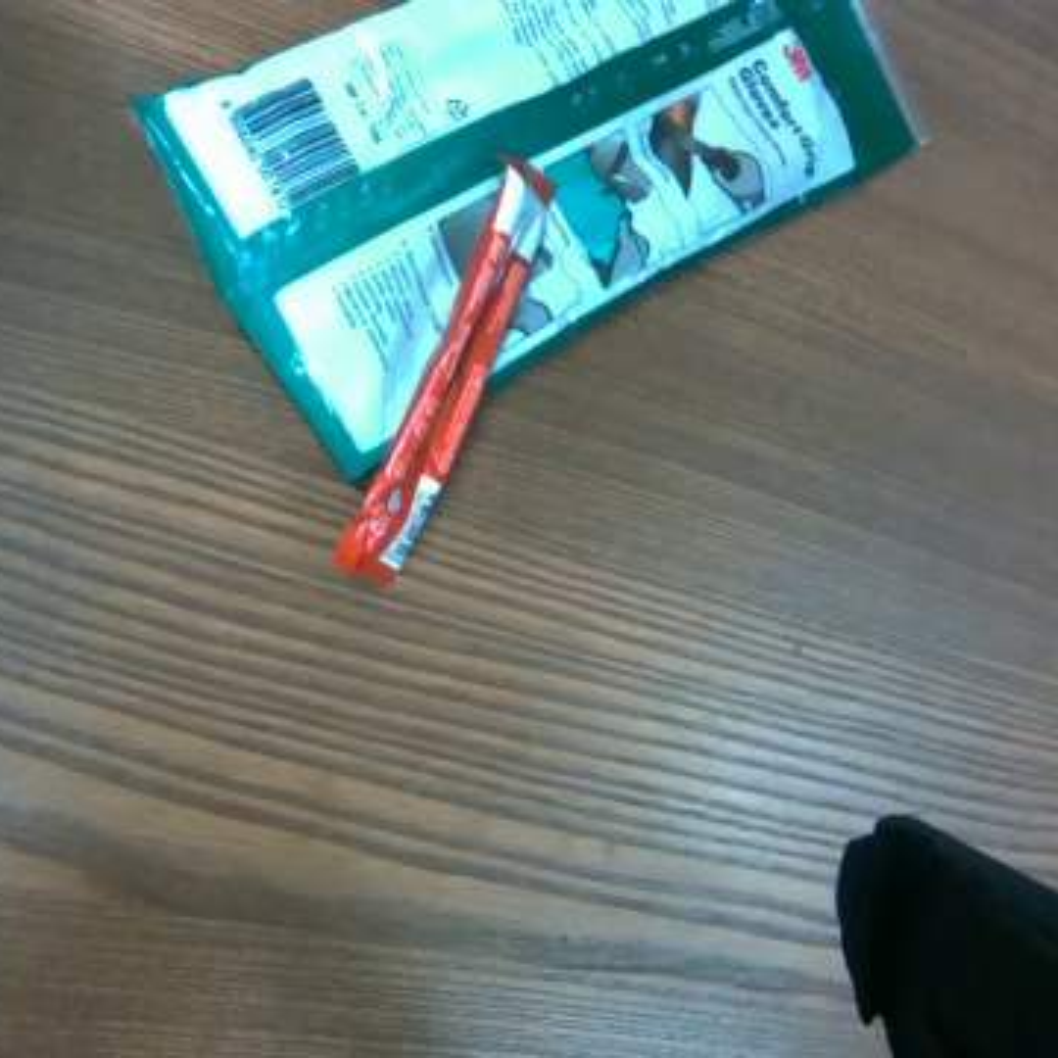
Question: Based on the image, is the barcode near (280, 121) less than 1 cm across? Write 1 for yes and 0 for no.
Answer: 0

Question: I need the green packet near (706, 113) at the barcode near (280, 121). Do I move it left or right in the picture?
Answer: left

